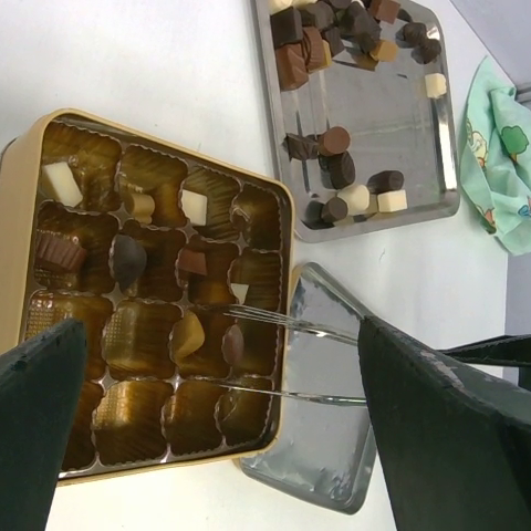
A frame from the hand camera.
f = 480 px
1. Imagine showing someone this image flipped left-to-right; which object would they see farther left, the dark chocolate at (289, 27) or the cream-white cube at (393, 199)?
the cream-white cube
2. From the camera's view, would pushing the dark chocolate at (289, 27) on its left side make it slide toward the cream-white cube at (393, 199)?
yes
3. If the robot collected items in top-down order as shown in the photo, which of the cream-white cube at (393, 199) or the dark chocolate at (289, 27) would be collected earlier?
the dark chocolate
